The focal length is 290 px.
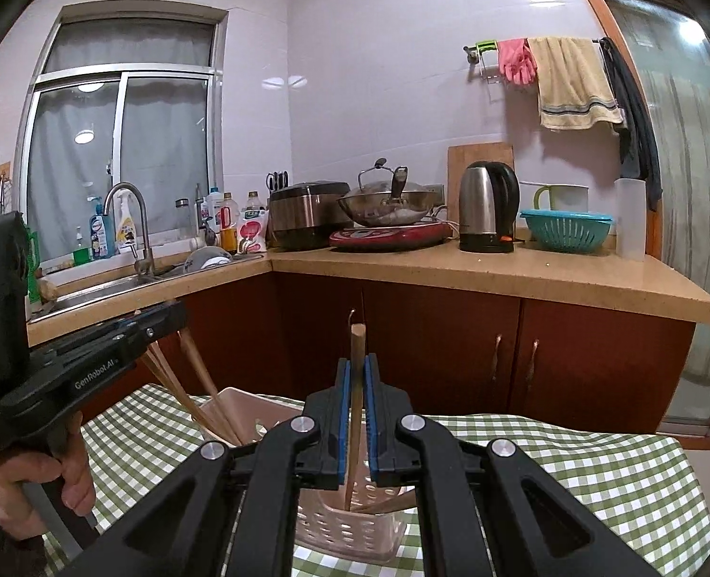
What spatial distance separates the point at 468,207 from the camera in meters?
0.679

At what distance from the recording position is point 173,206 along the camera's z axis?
4.084 ft

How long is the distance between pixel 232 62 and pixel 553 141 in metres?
1.609

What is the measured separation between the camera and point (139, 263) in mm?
900

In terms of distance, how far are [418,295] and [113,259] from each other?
1199 mm

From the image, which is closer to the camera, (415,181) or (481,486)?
(481,486)

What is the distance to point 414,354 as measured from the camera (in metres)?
0.626

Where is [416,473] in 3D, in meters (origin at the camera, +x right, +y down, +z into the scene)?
(0.016, 0.048, 0.064)

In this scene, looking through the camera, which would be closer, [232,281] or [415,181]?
[232,281]

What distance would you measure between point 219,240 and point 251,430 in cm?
108.3

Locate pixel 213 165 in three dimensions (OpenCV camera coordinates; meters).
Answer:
(-0.748, -0.654, 1.318)

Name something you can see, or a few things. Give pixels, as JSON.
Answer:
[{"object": "sink", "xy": [117, 288]}]

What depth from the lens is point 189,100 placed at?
1.210m

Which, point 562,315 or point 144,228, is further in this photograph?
point 144,228

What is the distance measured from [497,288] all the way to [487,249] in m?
0.224

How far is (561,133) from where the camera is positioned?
694 mm

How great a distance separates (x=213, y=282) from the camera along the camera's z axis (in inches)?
29.36

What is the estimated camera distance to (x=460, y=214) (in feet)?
2.348
